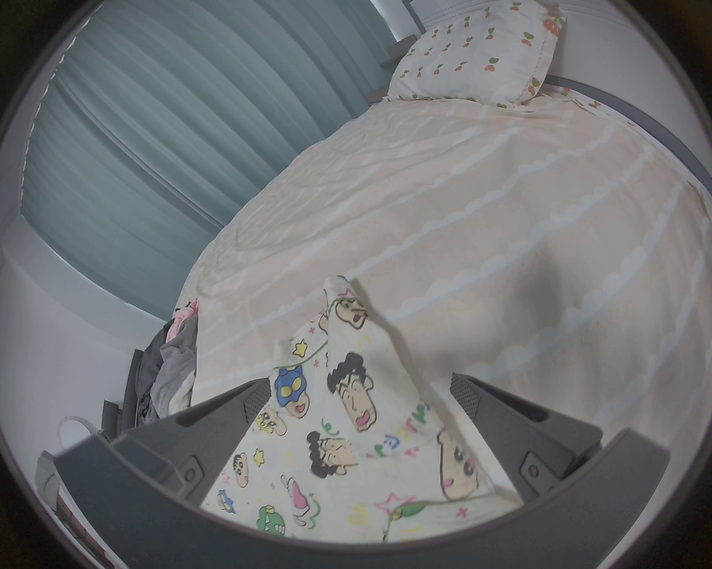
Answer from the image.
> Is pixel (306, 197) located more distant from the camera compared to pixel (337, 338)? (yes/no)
Yes
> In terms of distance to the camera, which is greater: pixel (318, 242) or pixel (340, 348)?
Pixel (318, 242)
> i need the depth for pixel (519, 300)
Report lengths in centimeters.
Approximately 12.4 centimeters
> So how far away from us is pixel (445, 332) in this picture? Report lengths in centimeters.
Approximately 14.7 centimeters
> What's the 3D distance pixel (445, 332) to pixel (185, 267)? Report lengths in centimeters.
Approximately 204.5 centimeters
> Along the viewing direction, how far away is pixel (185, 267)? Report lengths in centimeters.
Approximately 138.8 centimeters
